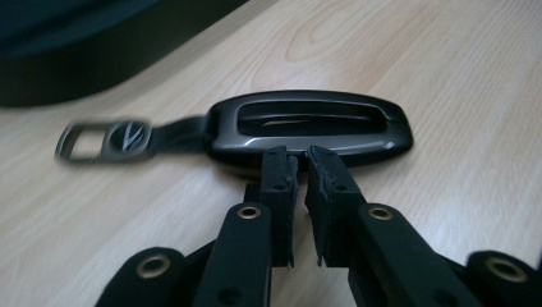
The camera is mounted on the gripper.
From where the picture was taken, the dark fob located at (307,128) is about 10 cm away.
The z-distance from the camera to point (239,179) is 12 cm.
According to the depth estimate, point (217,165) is 12 cm from the camera.
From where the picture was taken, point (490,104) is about 14 cm away.
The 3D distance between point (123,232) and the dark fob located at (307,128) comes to 8 cm.
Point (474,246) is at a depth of 11 cm.
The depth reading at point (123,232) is 11 cm.
